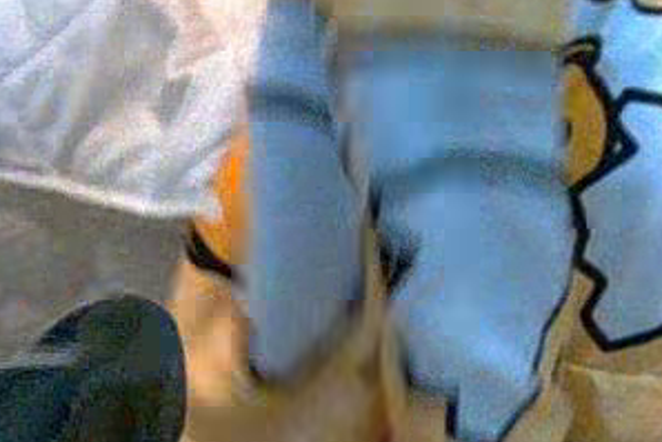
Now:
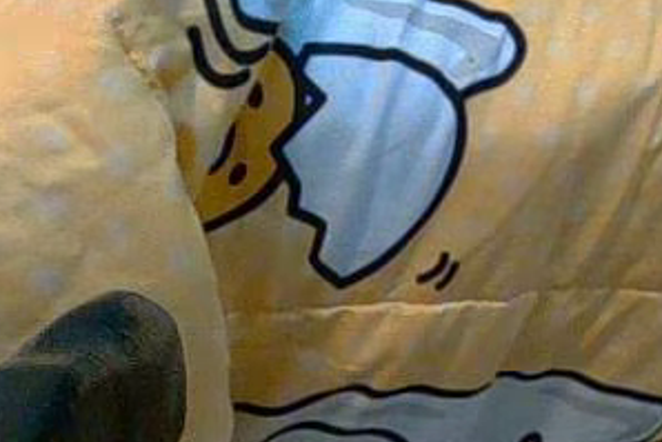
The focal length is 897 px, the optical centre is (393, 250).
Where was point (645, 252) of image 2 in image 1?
out of view
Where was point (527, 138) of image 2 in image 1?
out of view
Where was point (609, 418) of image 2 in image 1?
out of view
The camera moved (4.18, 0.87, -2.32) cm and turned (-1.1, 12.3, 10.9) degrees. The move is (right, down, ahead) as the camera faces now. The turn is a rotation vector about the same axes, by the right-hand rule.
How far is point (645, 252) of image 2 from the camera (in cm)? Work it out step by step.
In image 1: out of view, so can't triangulate
Estimated depth: about 46.8 cm
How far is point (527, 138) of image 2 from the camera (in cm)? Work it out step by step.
In image 1: out of view, so can't triangulate
Estimated depth: about 43.0 cm
